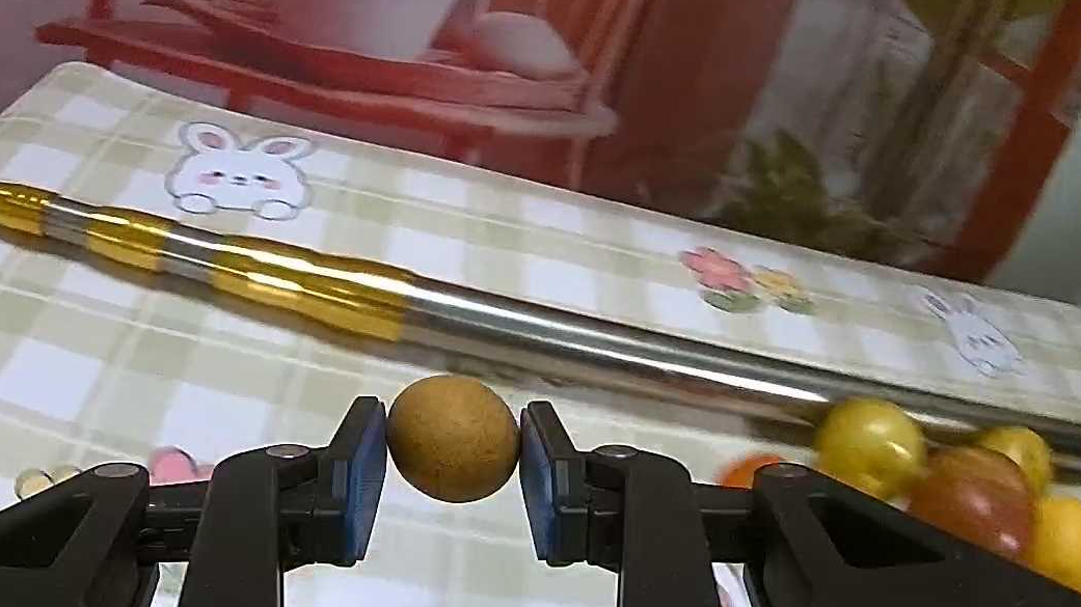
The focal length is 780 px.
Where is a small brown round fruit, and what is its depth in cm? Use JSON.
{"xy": [454, 441], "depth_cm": 14.6}
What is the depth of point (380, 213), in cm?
38.7
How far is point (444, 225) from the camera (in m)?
0.391
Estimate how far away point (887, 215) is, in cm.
67.2
